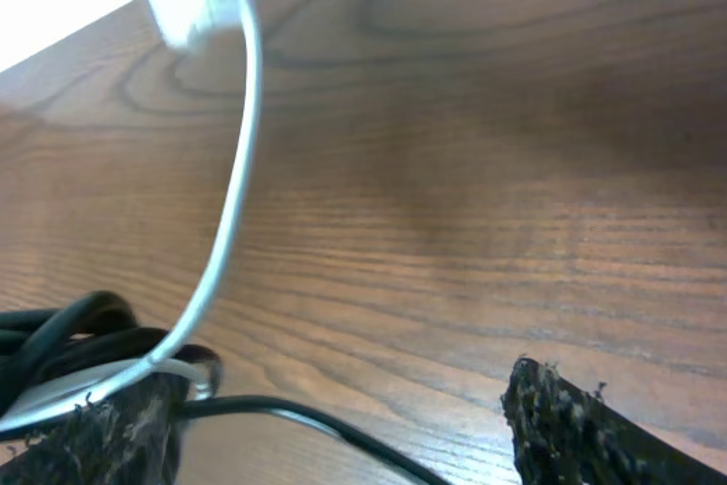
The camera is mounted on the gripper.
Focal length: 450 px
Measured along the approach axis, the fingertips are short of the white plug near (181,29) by 374 mm.
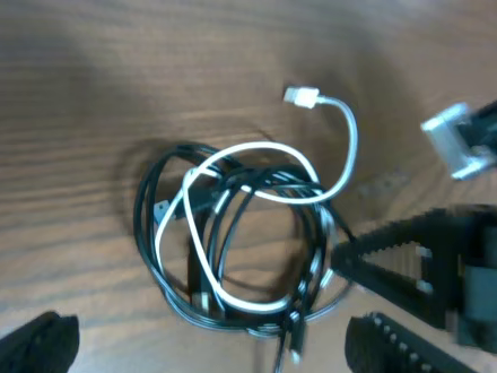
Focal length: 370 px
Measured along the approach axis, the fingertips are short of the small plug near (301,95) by 238 mm.
